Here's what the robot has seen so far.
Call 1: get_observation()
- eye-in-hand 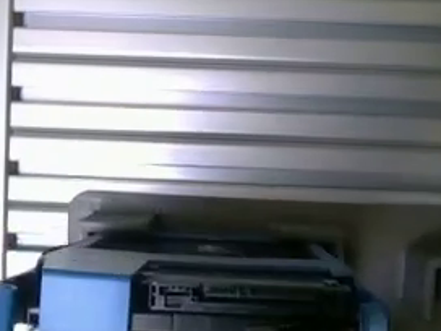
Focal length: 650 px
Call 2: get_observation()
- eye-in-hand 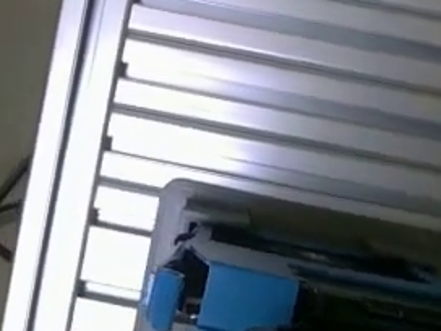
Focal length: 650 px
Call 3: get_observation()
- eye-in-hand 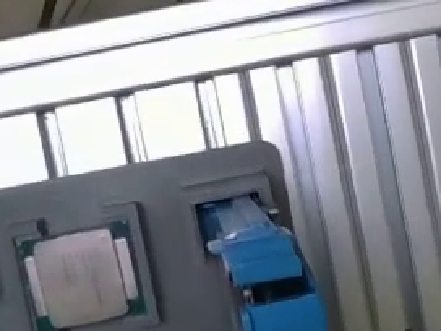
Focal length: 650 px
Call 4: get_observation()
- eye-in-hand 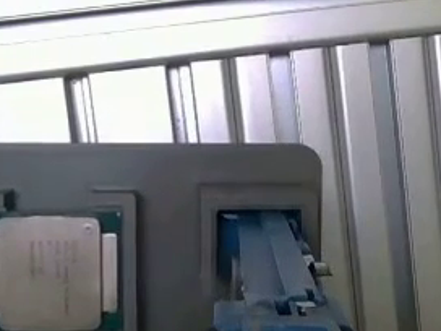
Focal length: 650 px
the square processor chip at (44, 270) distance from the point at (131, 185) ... 4.4 cm
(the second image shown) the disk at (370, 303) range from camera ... 19.4 cm
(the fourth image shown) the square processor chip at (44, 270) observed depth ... 23.1 cm
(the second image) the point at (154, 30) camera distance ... 34.9 cm
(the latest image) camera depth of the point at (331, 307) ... 14.4 cm
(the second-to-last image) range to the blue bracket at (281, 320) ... 16.2 cm
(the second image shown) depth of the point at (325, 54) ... 34.5 cm
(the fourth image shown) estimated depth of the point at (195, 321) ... 23.9 cm
